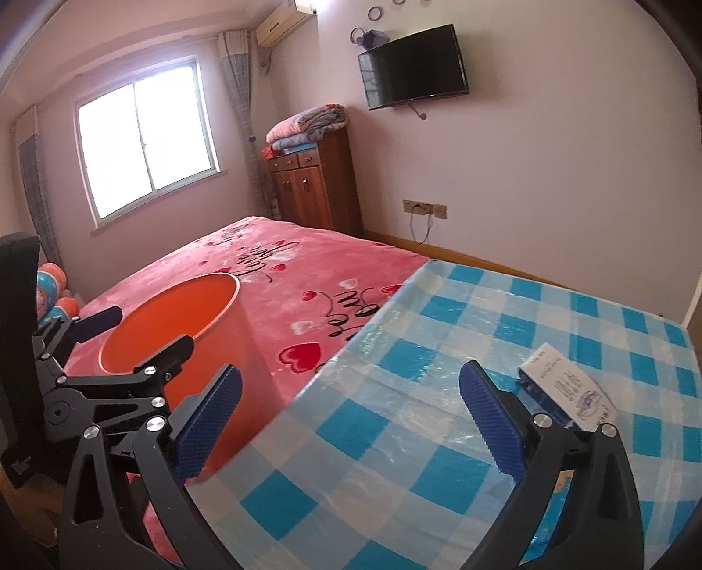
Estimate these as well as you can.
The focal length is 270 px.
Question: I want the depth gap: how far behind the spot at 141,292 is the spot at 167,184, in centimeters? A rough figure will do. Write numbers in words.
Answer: One hundred nine centimetres.

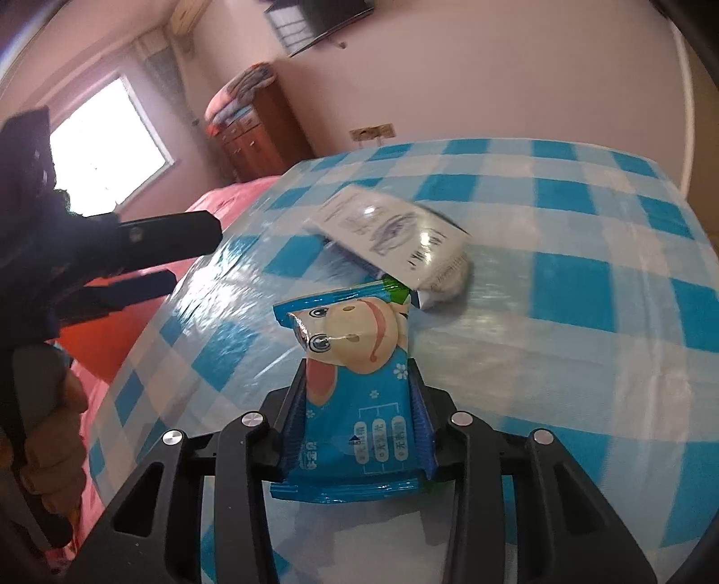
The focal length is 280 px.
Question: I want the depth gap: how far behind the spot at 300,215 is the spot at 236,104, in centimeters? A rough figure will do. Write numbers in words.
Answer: One hundred twelve centimetres.

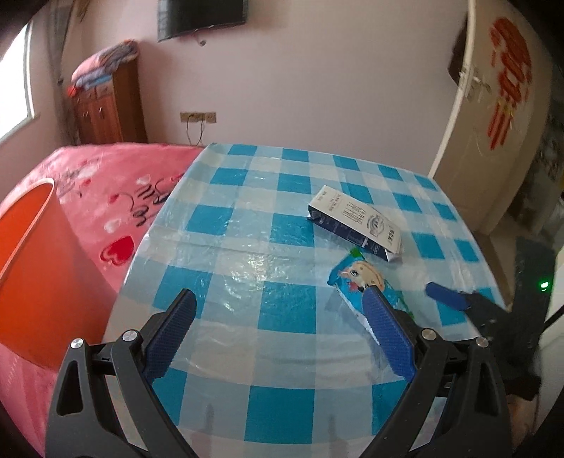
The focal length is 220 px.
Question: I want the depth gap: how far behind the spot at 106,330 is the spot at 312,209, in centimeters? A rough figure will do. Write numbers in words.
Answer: Thirteen centimetres.

